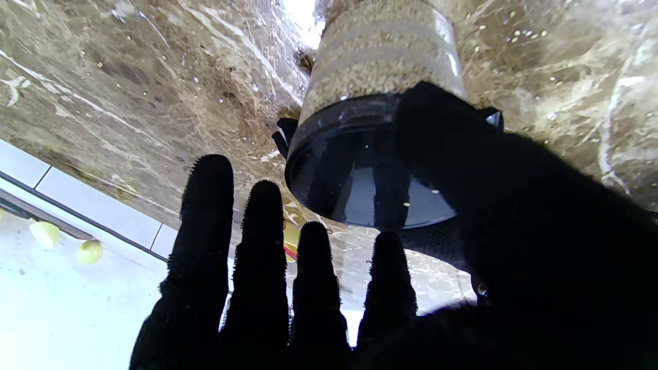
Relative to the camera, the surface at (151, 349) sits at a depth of 3.1 inches.
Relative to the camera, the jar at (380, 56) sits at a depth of 4.8 inches.
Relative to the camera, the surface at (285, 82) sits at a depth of 7.9 inches.
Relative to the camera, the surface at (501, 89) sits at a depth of 6.9 inches.
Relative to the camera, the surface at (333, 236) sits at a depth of 16.7 inches.
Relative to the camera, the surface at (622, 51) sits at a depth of 5.7 inches.
